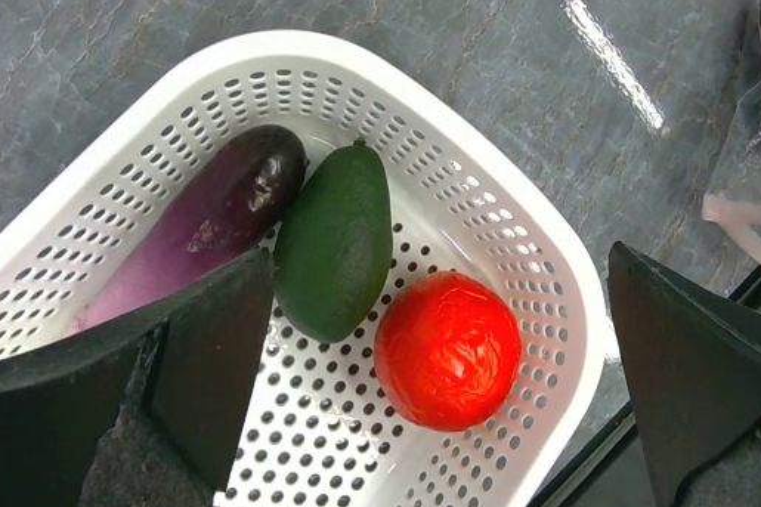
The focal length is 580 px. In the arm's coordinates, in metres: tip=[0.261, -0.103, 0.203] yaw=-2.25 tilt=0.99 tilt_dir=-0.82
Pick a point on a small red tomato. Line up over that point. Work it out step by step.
Small red tomato: at (448, 346)
Where the gripper would land: (384, 253)
Offset right in the picture ≈ 0.028 m
Offset up in the picture ≈ -0.044 m
Picture right, in the arm's axes = (cos(yaw), sin(yaw)) = (cos(-2.25), sin(-2.25)) = (-0.628, -0.778)
Picture up, in the arm's axes = (-sin(yaw), cos(yaw)) = (0.778, -0.628)
Move = offset right × picture right + offset up × picture up = 0.028 × (-0.628, -0.778) + (-0.044) × (0.778, -0.628) = (-0.052, 0.006) m
New position = tip + move = (0.261, -0.103) + (-0.052, 0.006) = (0.209, -0.097) m
Length of the move = √((-0.052)² + 0.006²) = 0.052 m
Lined up already (within 0.02 m)? 0.052 ≥ 0.02, so no
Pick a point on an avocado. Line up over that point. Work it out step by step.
Avocado: at (334, 240)
Where the gripper would land: (384, 253)
Offset right in the picture ≈ -0.025 m
Offset up in the picture ≈ 0.007 m
Picture right, in the arm's axes = (cos(yaw), sin(yaw)) = (cos(-2.25), sin(-2.25)) = (-0.628, -0.778)
Picture up, in the arm's axes = (-sin(yaw), cos(yaw)) = (0.778, -0.628)
Move = offset right × picture right + offset up × picture up = -0.025 × (-0.628, -0.778) + 0.007 × (0.778, -0.628) = (0.021, 0.015) m
New position = tip + move = (0.261, -0.103) + (0.021, 0.015) = (0.282, -0.088) m
Length of the move = √(0.021² + 0.015²) = 0.026 m
Lined up already (within 0.02 m)? 0.026 ≥ 0.02, so no
